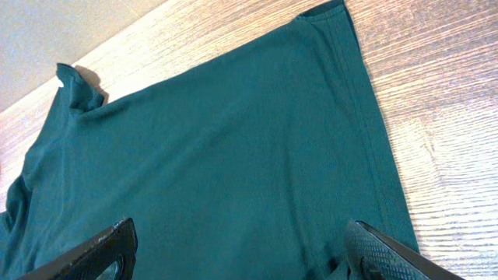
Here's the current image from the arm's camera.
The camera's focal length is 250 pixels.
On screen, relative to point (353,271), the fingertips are higher.
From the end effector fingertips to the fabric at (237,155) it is 6.7 in.
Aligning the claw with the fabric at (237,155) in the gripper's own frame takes 0.4 in to the left and 2.1 in down.
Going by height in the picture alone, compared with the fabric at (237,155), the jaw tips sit lower.
